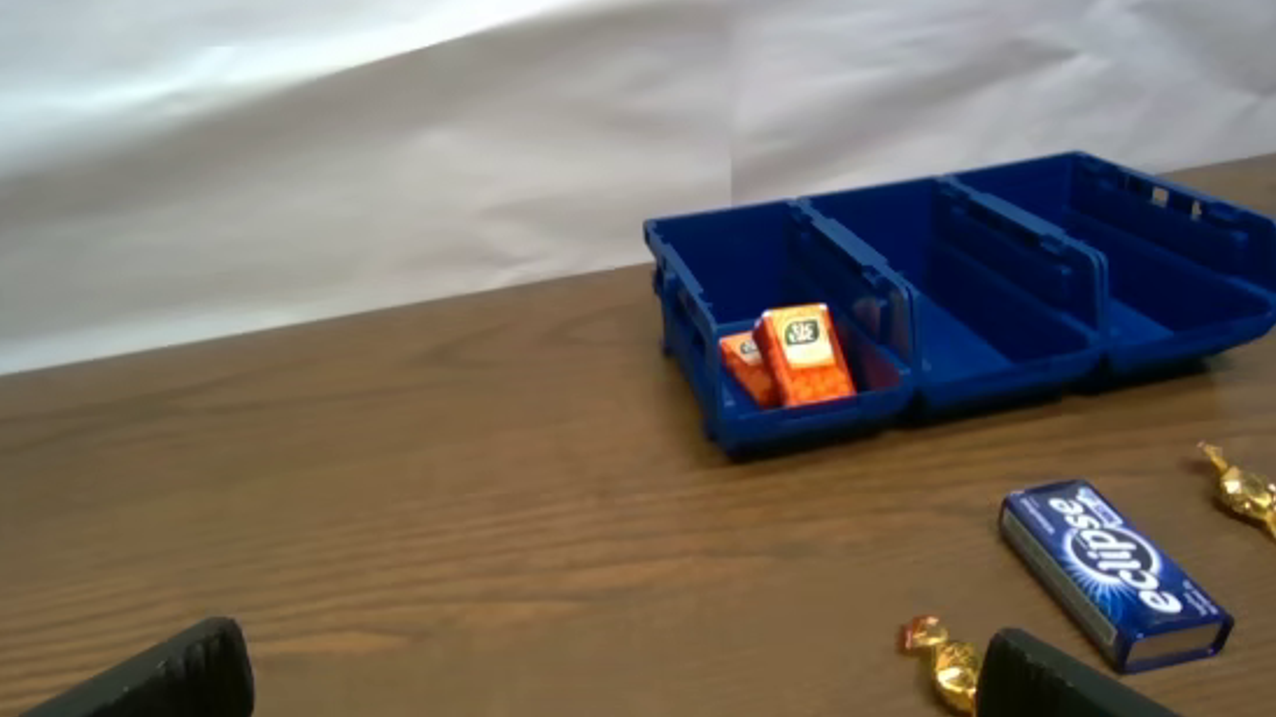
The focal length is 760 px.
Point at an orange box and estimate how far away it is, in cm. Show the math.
Position in the image: (797, 343)
Endpoints: (785, 309), (818, 401)
Size in the image = sqrt((818 - 785)**2 + (401 - 309)**2) = 98 px
Actual size ~ 5.3 cm
Depth = focal length * actual size / size in the image = 760 * 5.3 / 98 = 41.1 cm
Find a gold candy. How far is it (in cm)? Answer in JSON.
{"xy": [953, 659], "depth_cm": 26.8}
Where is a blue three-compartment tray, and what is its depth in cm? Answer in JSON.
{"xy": [1011, 278], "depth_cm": 42.7}
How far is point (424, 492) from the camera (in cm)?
40.3
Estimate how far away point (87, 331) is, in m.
0.589
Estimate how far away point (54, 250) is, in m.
0.553
